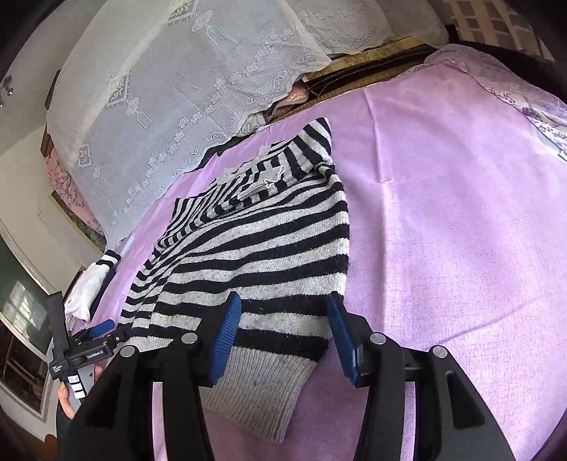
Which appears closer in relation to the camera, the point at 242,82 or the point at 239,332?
the point at 239,332

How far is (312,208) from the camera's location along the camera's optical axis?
0.688 ft

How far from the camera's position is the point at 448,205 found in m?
0.128

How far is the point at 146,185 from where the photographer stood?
0.827 meters

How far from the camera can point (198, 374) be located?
60 millimetres

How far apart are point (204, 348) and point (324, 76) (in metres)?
0.704

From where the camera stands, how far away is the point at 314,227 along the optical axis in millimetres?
187

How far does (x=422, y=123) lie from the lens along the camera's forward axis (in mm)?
219

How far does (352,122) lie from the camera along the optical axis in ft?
1.055

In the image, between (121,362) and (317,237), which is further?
(317,237)

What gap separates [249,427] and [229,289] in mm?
121

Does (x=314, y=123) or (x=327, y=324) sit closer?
(x=327, y=324)

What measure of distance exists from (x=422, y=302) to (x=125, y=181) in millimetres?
1147

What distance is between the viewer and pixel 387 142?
9.17 inches

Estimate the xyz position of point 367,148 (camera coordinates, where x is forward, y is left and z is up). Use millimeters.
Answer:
(248, -105, 119)

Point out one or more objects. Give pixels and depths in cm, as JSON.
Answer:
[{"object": "sweater", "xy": [262, 244], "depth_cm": 21.7}]

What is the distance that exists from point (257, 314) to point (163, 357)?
0.088 meters

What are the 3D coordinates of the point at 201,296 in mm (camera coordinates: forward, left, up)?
(206, 85, -57)
